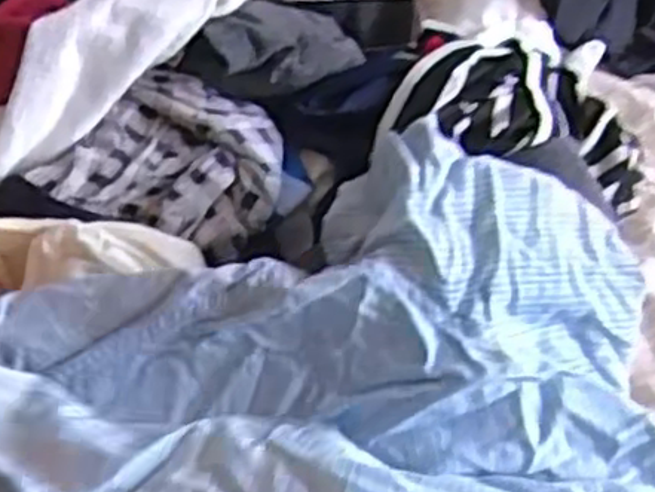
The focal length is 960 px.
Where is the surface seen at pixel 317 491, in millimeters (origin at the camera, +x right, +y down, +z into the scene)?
(-4, 85, 335)

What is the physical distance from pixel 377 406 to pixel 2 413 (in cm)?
15.7

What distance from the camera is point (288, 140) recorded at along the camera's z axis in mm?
511

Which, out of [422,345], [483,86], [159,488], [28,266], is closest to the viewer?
[159,488]

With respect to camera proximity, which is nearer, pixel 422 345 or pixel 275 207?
pixel 422 345

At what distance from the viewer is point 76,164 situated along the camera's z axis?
490 millimetres

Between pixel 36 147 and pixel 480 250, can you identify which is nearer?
pixel 480 250

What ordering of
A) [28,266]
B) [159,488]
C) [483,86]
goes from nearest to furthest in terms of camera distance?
[159,488] → [28,266] → [483,86]

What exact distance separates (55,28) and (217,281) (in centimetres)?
16.6

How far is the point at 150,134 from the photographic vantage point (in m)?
0.503

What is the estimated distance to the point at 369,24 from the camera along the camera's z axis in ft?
1.790

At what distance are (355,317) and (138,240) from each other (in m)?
0.116

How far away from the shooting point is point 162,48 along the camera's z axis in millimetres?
493

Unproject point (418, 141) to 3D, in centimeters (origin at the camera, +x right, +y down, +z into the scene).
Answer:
(4.0, -4.7, 43.6)

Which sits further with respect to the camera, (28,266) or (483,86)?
(483,86)

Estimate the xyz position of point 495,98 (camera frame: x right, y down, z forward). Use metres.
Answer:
(0.086, -0.076, 0.503)

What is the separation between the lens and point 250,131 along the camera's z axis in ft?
1.636

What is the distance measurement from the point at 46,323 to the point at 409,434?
17.1 centimetres

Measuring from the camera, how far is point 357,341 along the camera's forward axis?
1.328 feet

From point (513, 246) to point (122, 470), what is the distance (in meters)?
0.184

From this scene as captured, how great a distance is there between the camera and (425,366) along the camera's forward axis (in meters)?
0.389

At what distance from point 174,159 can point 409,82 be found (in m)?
0.127

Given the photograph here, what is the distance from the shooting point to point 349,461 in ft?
1.137
